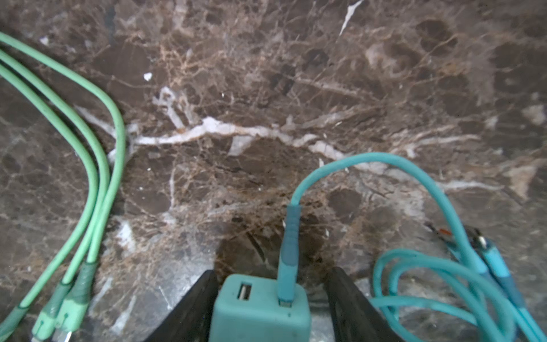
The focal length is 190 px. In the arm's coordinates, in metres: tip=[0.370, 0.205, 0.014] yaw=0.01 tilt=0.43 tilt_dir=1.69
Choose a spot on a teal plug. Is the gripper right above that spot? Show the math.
Teal plug: at (254, 311)
Where the gripper would land: (273, 279)
Error right in the image ≈ -0.006 m
Error up in the image ≈ 0.002 m
Image right, in the arm's axes = (cos(yaw), sin(yaw)) = (cos(0.01), sin(0.01)) = (1.000, 0.010)
Image up, in the arm's axes = (-sin(yaw), cos(yaw)) = (-0.010, 1.000)
Move = error right · image right + error up · image up = -0.006 · (1.000, 0.010) + 0.002 · (-0.010, 1.000) = (-0.006, 0.002) m
Target = tip + move = (0.370, 0.205) + (-0.006, 0.002) = (0.364, 0.207) m
Length of the move = √((-0.006)² + 0.002²) = 0.006 m
Lined up (within 0.02 m)? 0.006 < 0.02, so yes
